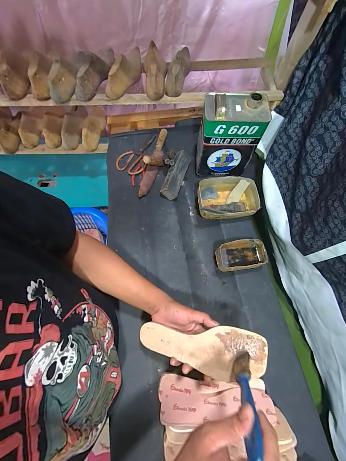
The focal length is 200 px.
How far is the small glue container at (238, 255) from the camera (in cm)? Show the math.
Edges: (215, 259), (266, 250)
True span ≈ 14.6 cm
Span in pixels = sqrt((266 - 215)^2 + (259 - 250)^2) = 52 px
Distance = focal length * true span / span in pixels = 200 * 14.6 / 52 = 56.2 cm
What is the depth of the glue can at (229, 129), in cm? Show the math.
Edges: (233, 93), (233, 175)
True span ≈ 25.1 cm
Span in pixels = 175 - 93 = 82 px
Distance = focal length * true span / span in pixels = 200 * 25.1 / 82 = 61.2 cm
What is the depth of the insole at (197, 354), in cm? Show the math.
Edges: (142, 344), (267, 350)
True span ≈ 24.1 cm
Span in pixels = sqrt((267 - 142)^2 + (350 - 344)^2) = 125 px
Distance = focal length * true span / span in pixels = 200 * 24.1 / 125 = 38.6 cm
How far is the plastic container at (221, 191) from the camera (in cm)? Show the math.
Edges: (197, 197), (259, 198)
True span ≈ 20.0 cm
Span in pixels = sqrt((259 - 197)^2 + (198 - 197)^2) = 62 px
Distance = focal length * true span / span in pixels = 200 * 20.0 / 62 = 64.5 cm
